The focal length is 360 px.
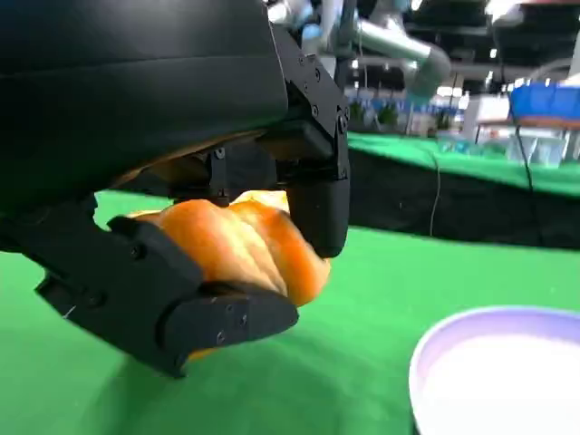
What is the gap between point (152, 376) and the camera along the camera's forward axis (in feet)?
0.58

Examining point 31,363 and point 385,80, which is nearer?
point 31,363

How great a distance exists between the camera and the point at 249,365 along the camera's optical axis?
0.629 feet

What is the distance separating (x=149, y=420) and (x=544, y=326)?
0.22 meters

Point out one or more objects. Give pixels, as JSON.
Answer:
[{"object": "golden bread", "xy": [235, 240]}]

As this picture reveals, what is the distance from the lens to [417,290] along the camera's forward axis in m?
0.30

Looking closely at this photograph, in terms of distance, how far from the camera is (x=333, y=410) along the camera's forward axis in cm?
16.5

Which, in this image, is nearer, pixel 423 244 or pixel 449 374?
pixel 449 374

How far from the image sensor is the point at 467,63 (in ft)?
15.14

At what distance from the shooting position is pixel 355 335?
0.747ft

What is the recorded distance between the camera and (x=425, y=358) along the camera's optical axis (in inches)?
6.88

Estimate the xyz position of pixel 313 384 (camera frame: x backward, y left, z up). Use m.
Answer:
(-0.180, -0.009, -0.084)

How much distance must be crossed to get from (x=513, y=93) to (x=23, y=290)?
0.98m

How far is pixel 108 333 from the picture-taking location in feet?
0.26

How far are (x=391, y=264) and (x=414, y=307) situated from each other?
0.09 meters

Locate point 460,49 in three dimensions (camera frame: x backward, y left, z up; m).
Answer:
(-4.598, -2.156, 2.214)

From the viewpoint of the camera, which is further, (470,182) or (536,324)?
(470,182)

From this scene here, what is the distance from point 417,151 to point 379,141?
8.9 centimetres
